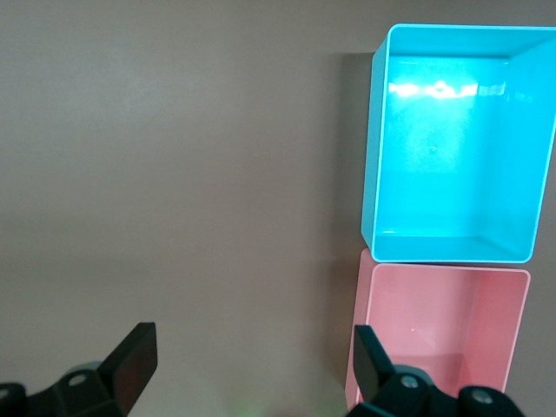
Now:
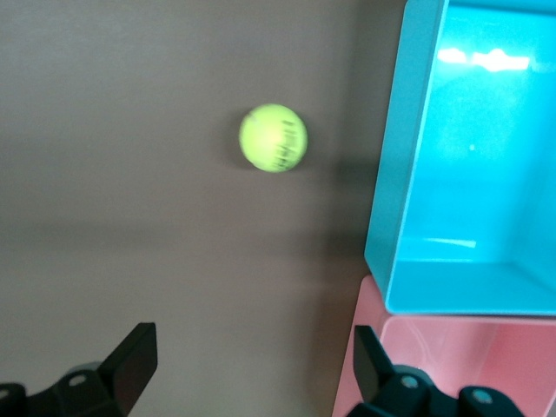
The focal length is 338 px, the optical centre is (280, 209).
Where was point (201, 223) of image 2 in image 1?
[242, 210]
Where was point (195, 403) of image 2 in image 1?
[237, 357]
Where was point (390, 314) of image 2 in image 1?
[377, 263]
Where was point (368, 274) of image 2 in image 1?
[365, 246]
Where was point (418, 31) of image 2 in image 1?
[378, 74]
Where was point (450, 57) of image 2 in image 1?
[407, 90]
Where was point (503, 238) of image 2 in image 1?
[468, 217]
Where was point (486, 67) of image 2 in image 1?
[434, 94]
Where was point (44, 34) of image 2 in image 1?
[148, 91]
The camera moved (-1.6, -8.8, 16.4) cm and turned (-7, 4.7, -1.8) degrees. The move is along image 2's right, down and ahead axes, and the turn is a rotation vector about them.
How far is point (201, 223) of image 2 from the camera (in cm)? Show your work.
Same point in image 1: (242, 210)
Lens distortion: small
With the camera's turn undone = (242, 210) rotated by (7, -4.7, 1.8) degrees = (214, 167)
Disparity in y = 167 - 223 = -56 px
Pixels from centre = 167 - 209 = -42 px
Depth = (focal length * move down - pixels from centre * move ahead) / disparity = (338 * (-8.8) - (-42) * 16.4) / (-56) = (-2974.4 - (-688.8)) / (-56) = -2285.6 / (-56) = 40.8 cm
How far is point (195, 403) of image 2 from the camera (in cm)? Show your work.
Same point in image 1: (237, 357)
Lens distortion: small
With the camera's turn undone = (237, 357) rotated by (7, -4.7, 1.8) degrees = (207, 310)
Disparity in y = 310 - 403 = -93 px
Pixels from centre = 310 - 209 = 101 px
Depth = (focal length * move down - pixels from centre * move ahead) / disparity = (338 * (-8.8) - 101 * 16.4) / (-93) = (-2974.4 - 1656.4) / (-93) = -4630.8 / (-93) = 49.8 cm
